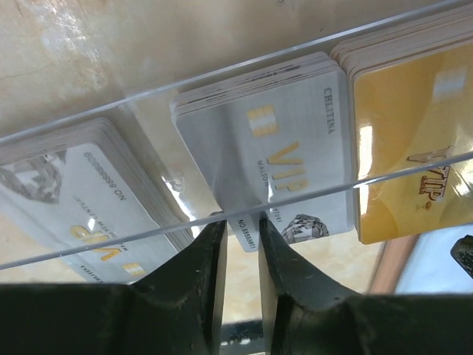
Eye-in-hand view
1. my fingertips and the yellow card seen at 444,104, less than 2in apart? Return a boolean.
false
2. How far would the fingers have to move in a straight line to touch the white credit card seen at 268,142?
5.0cm
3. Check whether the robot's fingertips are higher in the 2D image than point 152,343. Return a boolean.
true
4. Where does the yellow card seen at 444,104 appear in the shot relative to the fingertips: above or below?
above
